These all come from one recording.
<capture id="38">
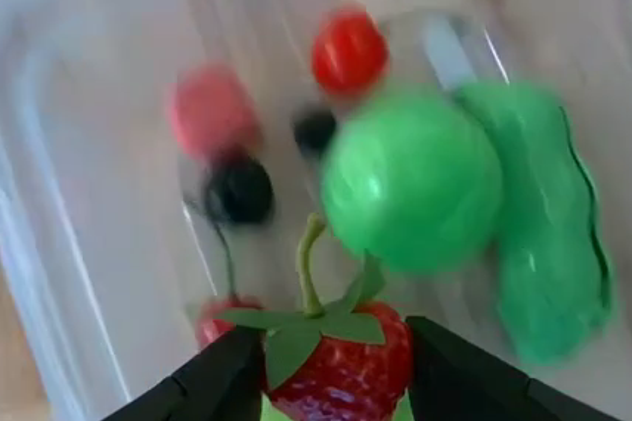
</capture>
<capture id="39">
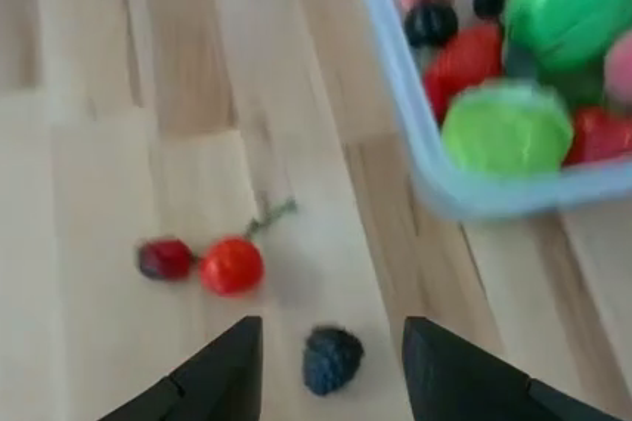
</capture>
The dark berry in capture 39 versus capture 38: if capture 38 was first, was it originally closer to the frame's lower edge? No
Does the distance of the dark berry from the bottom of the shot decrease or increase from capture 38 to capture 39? Decrease
